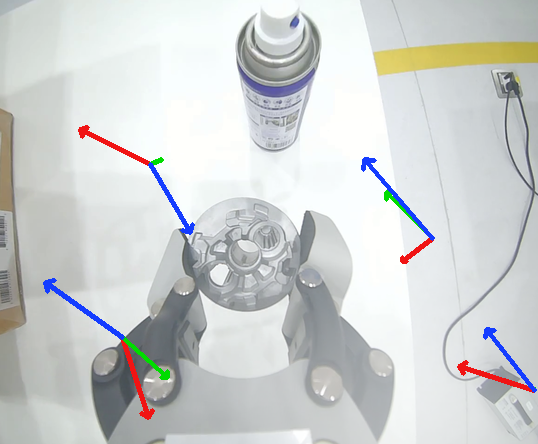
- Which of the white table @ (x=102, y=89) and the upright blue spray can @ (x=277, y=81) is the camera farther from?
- the white table
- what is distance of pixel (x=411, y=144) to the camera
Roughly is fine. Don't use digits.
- seventy-nine centimetres
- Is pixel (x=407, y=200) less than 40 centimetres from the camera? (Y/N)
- N
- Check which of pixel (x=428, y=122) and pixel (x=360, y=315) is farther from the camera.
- pixel (x=428, y=122)
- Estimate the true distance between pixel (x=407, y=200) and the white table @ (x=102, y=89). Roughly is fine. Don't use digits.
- eighty-six centimetres
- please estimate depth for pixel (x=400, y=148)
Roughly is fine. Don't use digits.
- seventy-nine centimetres
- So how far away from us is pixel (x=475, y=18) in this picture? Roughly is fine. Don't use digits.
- eighty-four centimetres
